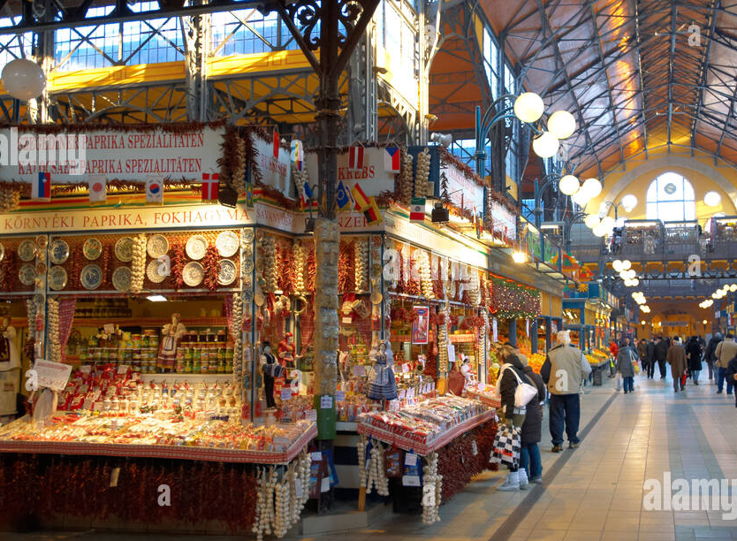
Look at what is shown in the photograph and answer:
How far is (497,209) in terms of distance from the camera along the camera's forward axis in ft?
38.4

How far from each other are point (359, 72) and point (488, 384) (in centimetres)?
473

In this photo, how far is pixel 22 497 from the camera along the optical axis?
6.46 metres

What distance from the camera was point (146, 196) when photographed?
23.0ft

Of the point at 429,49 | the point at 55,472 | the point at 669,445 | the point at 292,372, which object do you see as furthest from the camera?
the point at 429,49

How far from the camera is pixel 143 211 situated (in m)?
7.20

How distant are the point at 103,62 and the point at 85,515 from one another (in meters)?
13.1

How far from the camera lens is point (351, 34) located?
645 cm

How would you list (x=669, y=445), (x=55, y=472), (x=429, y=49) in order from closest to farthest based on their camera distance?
(x=55, y=472), (x=669, y=445), (x=429, y=49)

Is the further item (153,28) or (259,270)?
(153,28)

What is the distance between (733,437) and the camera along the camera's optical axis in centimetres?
1093

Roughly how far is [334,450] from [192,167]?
2756 mm

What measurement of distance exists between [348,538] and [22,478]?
2.72 meters

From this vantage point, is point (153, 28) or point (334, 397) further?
point (153, 28)

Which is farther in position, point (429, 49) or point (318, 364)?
point (429, 49)

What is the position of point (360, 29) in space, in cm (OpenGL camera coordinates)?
(-5, 194, -637)

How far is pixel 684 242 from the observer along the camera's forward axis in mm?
33633

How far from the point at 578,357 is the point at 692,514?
3641 millimetres

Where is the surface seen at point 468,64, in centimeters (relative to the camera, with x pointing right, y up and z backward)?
(305, 620, -2341)

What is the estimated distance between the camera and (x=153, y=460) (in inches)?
245

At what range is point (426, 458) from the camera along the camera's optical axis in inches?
257

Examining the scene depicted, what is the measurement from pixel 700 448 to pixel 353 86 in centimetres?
670

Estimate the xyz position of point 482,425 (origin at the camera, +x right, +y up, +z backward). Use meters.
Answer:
(1.29, -1.76, -8.61)
